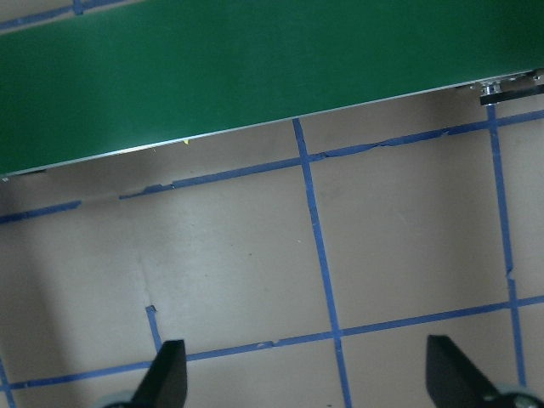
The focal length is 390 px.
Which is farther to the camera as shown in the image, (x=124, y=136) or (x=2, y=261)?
(x=2, y=261)

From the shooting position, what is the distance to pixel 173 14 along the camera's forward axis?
0.418 meters

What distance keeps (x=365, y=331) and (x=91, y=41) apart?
0.490 m

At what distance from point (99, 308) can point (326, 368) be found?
1.072ft

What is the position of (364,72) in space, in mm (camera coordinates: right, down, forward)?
(95, -139, 419)

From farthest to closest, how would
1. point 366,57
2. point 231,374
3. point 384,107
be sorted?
point 231,374
point 384,107
point 366,57

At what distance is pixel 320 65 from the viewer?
1.377ft

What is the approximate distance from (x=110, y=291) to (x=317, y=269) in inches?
11.26

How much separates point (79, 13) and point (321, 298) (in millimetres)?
481

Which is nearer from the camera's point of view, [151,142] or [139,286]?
[151,142]

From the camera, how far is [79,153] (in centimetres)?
44.1

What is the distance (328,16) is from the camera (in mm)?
413

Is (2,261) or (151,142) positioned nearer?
(151,142)

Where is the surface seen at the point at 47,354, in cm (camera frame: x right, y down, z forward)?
(-32.7, 21.7, 56.0)

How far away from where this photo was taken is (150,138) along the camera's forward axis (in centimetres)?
43.6

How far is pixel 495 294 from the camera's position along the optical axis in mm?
524

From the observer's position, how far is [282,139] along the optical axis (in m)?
0.505

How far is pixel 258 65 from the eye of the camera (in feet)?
1.384

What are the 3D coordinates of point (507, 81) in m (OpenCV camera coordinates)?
(0.266, -0.140, 0.450)

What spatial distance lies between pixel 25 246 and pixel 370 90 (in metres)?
0.493

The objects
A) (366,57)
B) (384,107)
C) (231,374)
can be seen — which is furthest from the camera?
(231,374)

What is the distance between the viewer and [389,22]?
16.24 inches

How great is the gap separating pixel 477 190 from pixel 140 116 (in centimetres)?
42.2
